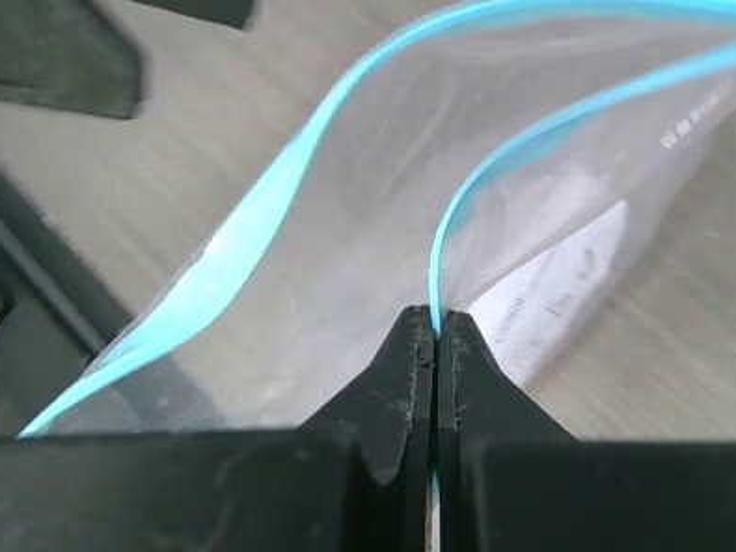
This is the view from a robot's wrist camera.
### depth from camera for the surface at (723, 219)
Measure in millimeters.
337 mm.

### The surface at (472, 360) or the surface at (703, 299): which one is nearer the camera?
The surface at (472, 360).

### Depth estimate for the surface at (366, 120), please. Measure in millimeters.
405 mm.

### I want to know how far the surface at (228, 373) is from the surface at (325, 239). Measure in millimeters.
100 mm.

### Estimate how far the surface at (366, 120) lies from the surface at (703, 299) in the physical scene. Measure in millimeters.
202 mm.

### Report the depth value at the surface at (228, 373). Measure in millimeters.
445 mm.

